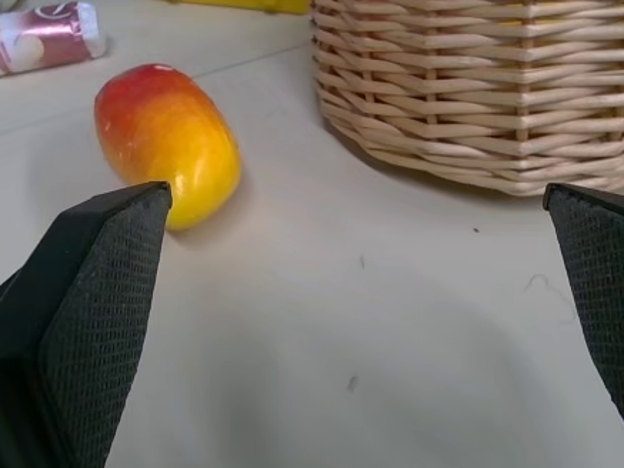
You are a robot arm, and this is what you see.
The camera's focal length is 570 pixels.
The width of the mango located at (160, 127) is 0.048 m.
A straight line from the wicker basket located at (534, 20) to the mango located at (160, 127) would be 0.144 m long.
